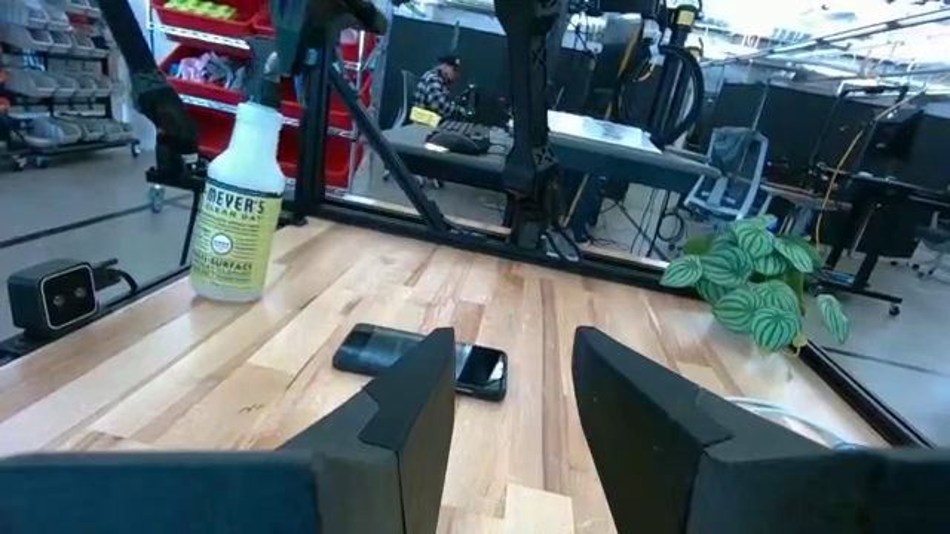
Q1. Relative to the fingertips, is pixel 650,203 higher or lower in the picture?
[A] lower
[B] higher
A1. [B] higher

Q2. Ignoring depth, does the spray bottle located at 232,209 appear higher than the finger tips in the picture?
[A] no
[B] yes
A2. [B] yes

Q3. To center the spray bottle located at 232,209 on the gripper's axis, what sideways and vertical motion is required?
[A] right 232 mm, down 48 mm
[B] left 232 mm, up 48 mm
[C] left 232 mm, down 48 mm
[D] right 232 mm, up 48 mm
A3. [C] left 232 mm, down 48 mm

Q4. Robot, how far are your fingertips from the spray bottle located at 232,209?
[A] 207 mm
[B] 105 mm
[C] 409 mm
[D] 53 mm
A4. [C] 409 mm

